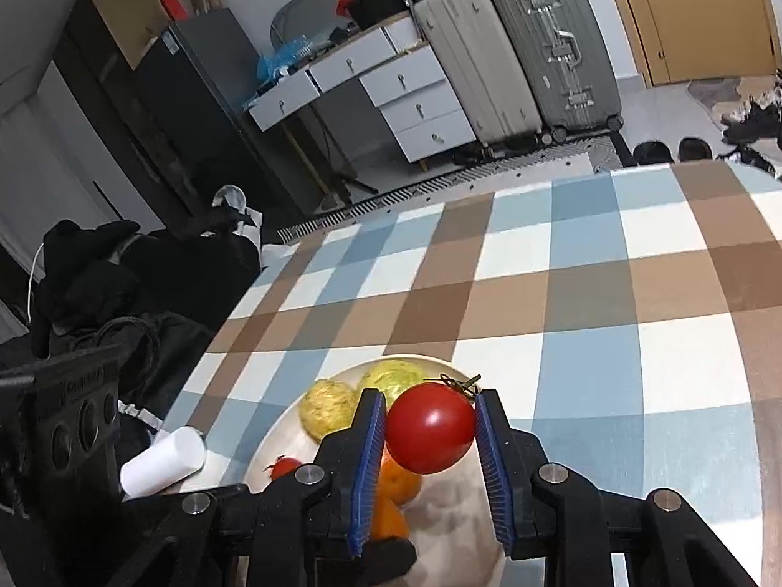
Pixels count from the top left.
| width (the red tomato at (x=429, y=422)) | 1.1 inches |
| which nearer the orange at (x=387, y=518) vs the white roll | The orange |
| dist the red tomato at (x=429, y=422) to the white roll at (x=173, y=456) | 13.0 inches |
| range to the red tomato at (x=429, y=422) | 4.6 inches |
